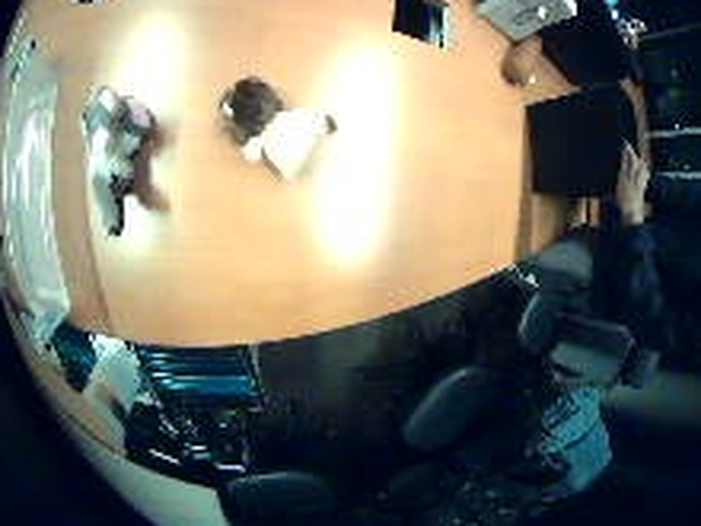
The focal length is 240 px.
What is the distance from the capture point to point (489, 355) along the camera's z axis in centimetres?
153.5

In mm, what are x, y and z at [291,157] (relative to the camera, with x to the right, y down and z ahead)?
(-80, -126, 286)

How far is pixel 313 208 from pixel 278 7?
357 mm

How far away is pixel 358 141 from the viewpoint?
0.373m

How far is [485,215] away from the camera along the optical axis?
0.507 meters

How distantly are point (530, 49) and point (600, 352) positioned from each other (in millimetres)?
2734

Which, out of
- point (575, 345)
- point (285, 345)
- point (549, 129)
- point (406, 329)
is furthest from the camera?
point (575, 345)

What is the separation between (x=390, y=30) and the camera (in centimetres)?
31.2

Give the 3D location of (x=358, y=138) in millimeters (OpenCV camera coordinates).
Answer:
(6, -207, 371)

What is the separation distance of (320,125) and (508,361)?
1.773 m

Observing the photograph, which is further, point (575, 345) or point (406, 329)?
point (575, 345)

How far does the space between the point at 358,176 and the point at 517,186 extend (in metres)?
0.464

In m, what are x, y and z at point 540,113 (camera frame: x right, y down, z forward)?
(0.518, -0.385, 0.425)

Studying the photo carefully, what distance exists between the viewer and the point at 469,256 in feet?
1.711

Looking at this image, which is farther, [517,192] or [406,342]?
[406,342]

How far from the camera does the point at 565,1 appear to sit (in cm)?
15.6

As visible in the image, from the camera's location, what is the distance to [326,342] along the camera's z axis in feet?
4.484

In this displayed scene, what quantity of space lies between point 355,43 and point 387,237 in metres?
0.369

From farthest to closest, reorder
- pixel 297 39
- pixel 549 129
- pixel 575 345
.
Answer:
pixel 575 345 > pixel 549 129 > pixel 297 39

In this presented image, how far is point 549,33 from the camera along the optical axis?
31.8 centimetres

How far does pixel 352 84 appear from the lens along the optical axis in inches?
13.22

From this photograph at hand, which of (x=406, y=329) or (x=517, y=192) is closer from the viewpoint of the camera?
(x=517, y=192)

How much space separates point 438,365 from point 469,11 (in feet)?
6.065
